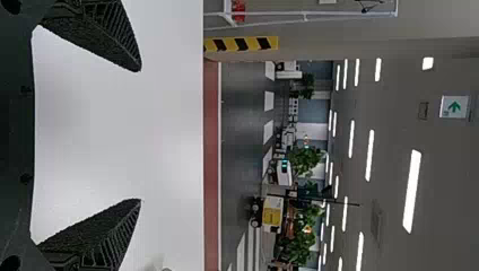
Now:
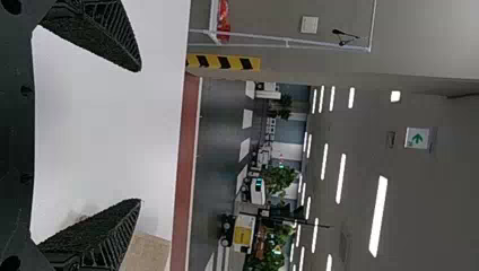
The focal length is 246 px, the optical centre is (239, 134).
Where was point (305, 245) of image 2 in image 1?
[335, 224]
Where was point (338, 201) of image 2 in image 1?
[368, 179]
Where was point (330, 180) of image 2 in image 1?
[358, 157]
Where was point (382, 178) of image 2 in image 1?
[415, 153]
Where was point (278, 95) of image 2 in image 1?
[299, 74]
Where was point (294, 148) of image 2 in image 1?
[319, 128]
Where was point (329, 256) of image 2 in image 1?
[360, 234]
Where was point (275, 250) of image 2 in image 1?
[304, 229]
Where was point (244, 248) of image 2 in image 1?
[274, 228]
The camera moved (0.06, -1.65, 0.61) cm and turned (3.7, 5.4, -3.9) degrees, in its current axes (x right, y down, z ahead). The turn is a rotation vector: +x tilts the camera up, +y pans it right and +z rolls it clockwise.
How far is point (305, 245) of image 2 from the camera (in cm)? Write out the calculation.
Match in image 1: (335, 224)
Lens distortion: small
Without the rotation = (335, 224) rotated by (-3.7, -5.4, 3.9) degrees = (305, 245)
Shift in x = 305 - 305 = 0 px, too small to triangulate
Estimated depth ~ 924.4 cm
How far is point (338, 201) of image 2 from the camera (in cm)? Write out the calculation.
Match in image 1: (368, 179)
Lens distortion: small
Without the rotation = (368, 179) rotated by (-3.7, -5.4, 3.9) degrees = (338, 201)
Shift in x = 338 - 338 = 0 px, too small to triangulate
Estimated depth ~ 603.3 cm
